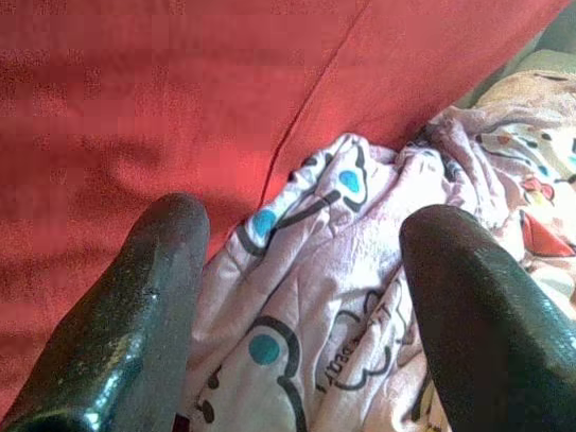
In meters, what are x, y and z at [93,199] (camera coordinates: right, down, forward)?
(-0.064, -0.006, 0.138)

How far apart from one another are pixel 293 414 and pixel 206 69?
0.983 ft

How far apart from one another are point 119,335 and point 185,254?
0.082 ft

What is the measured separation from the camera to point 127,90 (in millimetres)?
121

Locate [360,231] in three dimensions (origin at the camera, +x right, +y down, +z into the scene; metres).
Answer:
(0.064, 0.014, 0.388)

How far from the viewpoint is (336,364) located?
14.04 inches

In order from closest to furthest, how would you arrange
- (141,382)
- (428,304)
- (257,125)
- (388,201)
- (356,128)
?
(141,382)
(428,304)
(257,125)
(388,201)
(356,128)

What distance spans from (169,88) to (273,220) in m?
0.243

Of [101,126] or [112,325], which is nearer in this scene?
[112,325]

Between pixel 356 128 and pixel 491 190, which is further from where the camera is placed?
pixel 491 190

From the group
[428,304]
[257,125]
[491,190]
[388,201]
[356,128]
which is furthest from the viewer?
[491,190]

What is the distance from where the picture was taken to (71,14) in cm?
9.3

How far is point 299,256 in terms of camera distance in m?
0.370

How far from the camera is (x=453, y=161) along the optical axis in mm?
611

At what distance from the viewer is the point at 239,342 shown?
0.365m

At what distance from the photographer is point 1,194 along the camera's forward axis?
11.2cm

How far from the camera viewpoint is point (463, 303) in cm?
7.5

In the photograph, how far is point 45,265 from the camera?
14.2cm

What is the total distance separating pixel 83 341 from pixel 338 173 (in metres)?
0.364

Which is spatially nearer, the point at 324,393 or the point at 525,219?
the point at 324,393

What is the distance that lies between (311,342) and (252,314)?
53 mm

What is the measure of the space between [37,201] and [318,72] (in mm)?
141

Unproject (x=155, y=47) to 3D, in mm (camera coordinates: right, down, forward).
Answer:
(-38, -48, 118)
